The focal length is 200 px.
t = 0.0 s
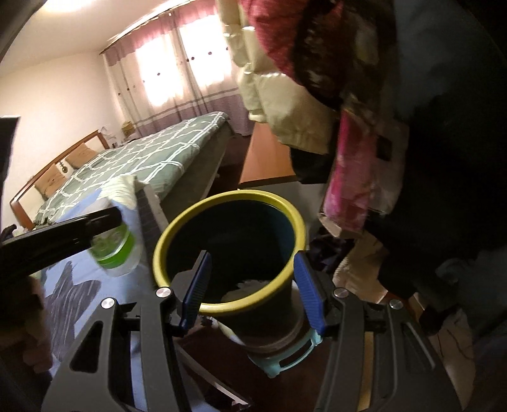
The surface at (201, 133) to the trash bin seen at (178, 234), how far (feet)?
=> 4.2 feet
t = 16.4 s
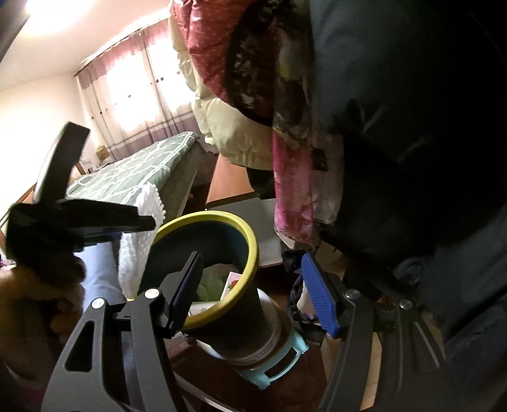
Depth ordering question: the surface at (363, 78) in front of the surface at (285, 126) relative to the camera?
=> Yes
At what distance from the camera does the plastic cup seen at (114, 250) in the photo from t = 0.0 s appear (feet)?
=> 0.5 feet
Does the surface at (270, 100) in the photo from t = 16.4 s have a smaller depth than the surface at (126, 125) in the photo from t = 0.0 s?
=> Yes
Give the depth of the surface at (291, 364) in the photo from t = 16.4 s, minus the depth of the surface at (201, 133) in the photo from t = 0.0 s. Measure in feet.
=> -2.9 feet
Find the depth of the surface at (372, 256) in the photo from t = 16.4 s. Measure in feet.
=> 0.6 feet
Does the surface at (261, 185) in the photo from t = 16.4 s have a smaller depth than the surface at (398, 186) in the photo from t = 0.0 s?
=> No
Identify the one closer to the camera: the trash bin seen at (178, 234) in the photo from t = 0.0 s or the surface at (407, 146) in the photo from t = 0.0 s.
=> The surface at (407, 146) in the photo from t = 0.0 s
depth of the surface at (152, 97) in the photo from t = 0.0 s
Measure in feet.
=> 8.5 feet
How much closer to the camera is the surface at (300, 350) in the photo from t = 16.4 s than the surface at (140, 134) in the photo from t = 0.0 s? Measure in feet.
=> 7.8 feet
